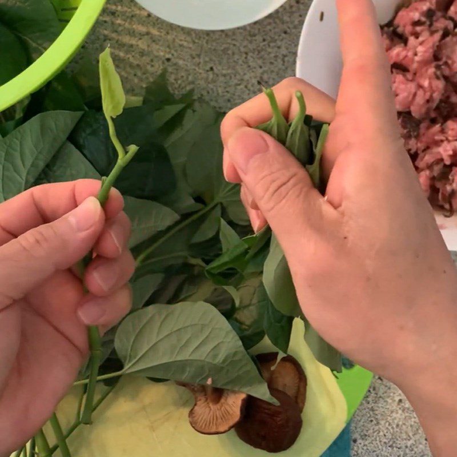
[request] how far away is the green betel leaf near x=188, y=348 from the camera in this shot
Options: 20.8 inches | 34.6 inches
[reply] 20.8 inches
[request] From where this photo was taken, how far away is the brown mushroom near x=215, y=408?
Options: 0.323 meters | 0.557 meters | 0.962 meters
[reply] 0.557 meters
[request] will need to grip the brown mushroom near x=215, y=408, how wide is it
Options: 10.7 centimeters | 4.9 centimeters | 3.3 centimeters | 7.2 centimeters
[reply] 3.3 centimeters
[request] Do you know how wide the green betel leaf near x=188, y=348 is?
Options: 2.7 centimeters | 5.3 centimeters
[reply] 5.3 centimeters
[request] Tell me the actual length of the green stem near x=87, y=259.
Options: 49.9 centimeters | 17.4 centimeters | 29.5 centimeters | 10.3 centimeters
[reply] 17.4 centimeters
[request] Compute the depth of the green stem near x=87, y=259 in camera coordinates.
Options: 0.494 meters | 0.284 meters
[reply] 0.494 meters
